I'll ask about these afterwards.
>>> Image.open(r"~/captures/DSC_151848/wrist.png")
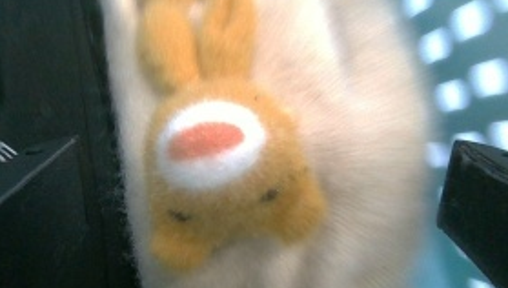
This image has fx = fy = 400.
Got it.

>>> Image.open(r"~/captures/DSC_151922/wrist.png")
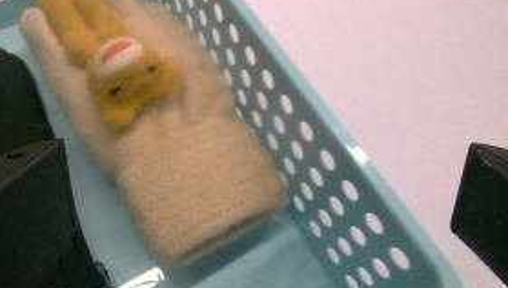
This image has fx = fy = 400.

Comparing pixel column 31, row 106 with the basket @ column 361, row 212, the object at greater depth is pixel column 31, row 106.
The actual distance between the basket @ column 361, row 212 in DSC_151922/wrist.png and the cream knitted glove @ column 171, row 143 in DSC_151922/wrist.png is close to 9cm.
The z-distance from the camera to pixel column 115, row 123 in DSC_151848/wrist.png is 11cm.
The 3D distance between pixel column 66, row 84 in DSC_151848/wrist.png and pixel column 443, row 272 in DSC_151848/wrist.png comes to 13cm.
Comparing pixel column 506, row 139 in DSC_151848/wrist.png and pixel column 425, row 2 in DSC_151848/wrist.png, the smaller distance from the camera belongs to pixel column 506, row 139 in DSC_151848/wrist.png.
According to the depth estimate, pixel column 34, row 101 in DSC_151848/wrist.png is 11cm from the camera.
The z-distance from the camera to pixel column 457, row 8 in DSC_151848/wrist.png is 10cm.
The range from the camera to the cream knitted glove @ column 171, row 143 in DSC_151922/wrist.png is 18cm.
